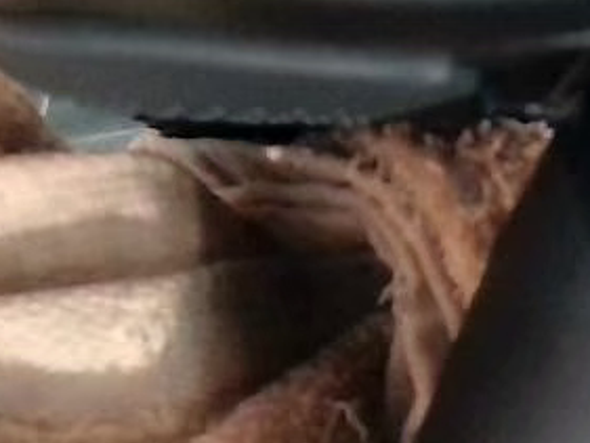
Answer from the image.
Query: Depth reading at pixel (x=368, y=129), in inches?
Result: about 3.2 in
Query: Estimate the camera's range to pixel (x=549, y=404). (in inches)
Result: about 2.4 in
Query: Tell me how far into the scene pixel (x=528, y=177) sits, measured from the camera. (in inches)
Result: about 2.8 in
